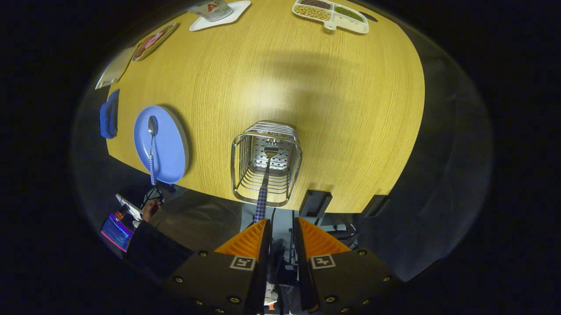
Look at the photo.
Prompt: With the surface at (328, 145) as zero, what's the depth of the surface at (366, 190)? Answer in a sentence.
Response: Measured from the camera, the surface at (366, 190) sits behind the surface at (328, 145) by 4.2 cm.

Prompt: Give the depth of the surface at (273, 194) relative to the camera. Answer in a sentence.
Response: In camera coordinates, the surface at (273, 194) has a depth of 29.5 cm.

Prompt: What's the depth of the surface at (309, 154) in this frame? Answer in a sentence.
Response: Measured from the camera, the surface at (309, 154) is 24.9 cm away.

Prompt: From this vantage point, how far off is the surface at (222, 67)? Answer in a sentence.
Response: The distance between the lens and the surface at (222, 67) is 18.4 cm.

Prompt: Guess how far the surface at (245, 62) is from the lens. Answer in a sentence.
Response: The estimated depth of the surface at (245, 62) from the camera is 18.1 cm.

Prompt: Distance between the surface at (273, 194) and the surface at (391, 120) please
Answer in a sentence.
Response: The distance of the surface at (273, 194) from the surface at (391, 120) is about 29.8 cm.

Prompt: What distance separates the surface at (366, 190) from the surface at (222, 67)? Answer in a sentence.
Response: The 3D distance between the surface at (366, 190) and the surface at (222, 67) comes to 41.2 cm.

